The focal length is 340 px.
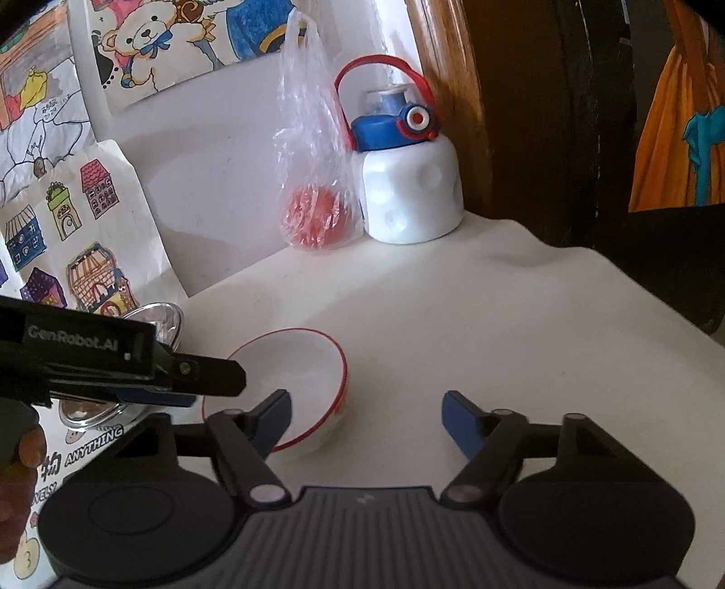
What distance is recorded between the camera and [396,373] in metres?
0.210

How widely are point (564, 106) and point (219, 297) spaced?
535mm

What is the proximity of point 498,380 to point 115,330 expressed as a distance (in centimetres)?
19.2

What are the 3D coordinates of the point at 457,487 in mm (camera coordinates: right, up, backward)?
(18, -33, -57)

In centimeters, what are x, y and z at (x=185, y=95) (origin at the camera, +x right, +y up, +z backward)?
(-19.7, 23.8, -26.7)

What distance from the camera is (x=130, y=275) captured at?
1.045ft

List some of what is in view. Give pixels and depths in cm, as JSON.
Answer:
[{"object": "white bottle", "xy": [410, 194], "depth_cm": 29.7}]

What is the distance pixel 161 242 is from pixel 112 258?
2.61 inches

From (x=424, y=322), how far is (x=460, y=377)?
5.8 cm

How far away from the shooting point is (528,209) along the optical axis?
40.0 centimetres

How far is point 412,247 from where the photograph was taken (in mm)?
329

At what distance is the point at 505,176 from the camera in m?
0.354

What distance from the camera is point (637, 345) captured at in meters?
0.167

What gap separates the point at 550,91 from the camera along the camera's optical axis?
33.1cm

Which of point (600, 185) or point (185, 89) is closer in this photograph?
point (185, 89)

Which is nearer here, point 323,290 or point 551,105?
point 323,290

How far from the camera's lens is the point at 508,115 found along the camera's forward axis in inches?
12.48

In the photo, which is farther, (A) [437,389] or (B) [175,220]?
(B) [175,220]
